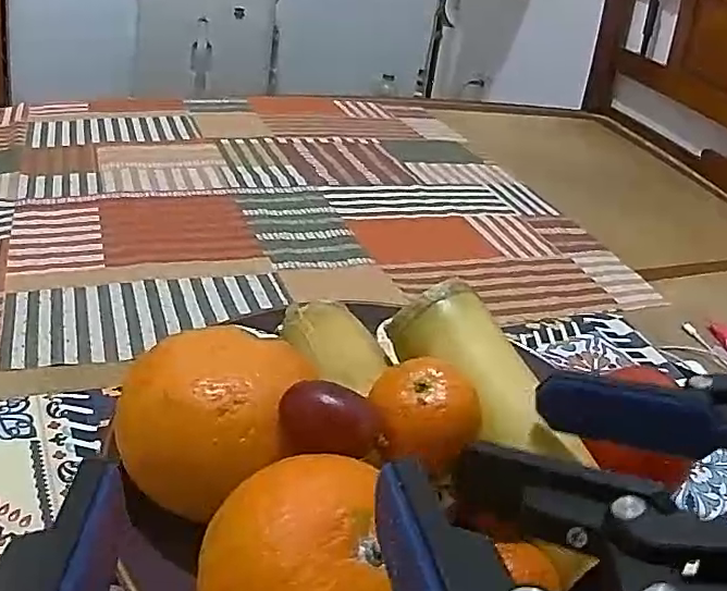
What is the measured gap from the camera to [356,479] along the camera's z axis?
0.516 feet

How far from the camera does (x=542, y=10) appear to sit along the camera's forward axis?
184.1 centimetres

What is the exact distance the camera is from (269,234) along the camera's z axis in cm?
80.2

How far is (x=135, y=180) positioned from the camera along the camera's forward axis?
882 mm

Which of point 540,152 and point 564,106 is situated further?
point 564,106

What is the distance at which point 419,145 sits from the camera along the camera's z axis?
1.18 meters

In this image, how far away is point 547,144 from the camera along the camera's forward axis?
4.449 feet

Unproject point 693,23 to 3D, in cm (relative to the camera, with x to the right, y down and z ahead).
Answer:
(79.5, -62.3, 133.9)

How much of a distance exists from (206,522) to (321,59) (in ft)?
7.00

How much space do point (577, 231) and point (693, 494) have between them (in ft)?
2.48

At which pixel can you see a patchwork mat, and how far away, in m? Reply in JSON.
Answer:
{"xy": [142, 235], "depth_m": 0.749}

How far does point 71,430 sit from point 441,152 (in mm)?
1009

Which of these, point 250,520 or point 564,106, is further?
point 564,106

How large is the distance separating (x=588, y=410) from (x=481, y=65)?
7.008 ft

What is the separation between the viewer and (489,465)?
153 millimetres

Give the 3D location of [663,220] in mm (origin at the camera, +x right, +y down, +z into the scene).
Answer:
(535, -131, 1097)

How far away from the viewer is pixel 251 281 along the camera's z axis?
2.309 ft

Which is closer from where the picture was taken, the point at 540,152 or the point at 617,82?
the point at 540,152
